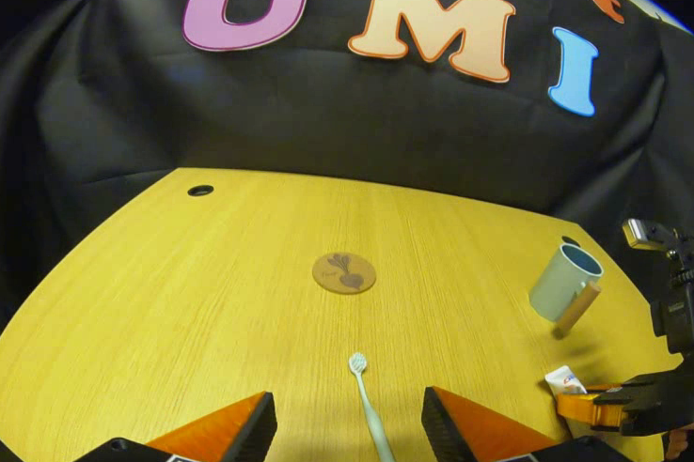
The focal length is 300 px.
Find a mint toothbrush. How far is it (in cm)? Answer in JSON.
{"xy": [376, 428], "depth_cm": 22.4}
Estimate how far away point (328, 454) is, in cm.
20.5
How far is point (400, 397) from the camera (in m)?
0.260
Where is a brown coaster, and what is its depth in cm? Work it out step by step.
Location: (344, 271)
Edges: (312, 273), (375, 273)
Span in pixels = 375 - 312 = 63 px
True span ≈ 8.4 cm
Distance = focal length × true span / span in pixels = 300 × 8.4 / 63 = 40.0 cm
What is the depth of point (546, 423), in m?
0.236
